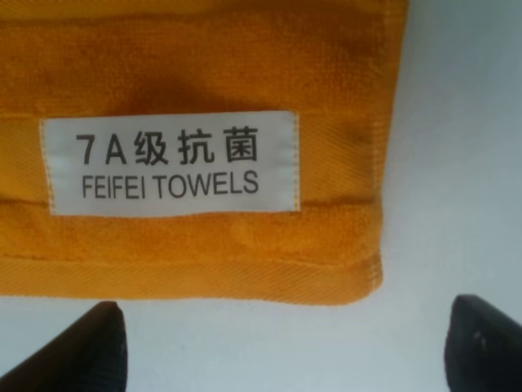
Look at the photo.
**Question:** how far is the label off the gripper line vertically in the hand cam
Use a full sentence.
**Answer:** To line the gripper up with the label in its own frame, it must move 2.8 cm up.

**Question:** How far must the end effector move forward until its tips are level with the label? Use a full sentence.
**Answer:** Along where the gripper points, the separation between its tips and the label is 3.8 cm.

**Question:** How far must the arm move sideways so the gripper is aligned with the label? Use a full sentence.
**Answer:** The lateral offset of the label from the gripper fingertips is 3.1 cm left.

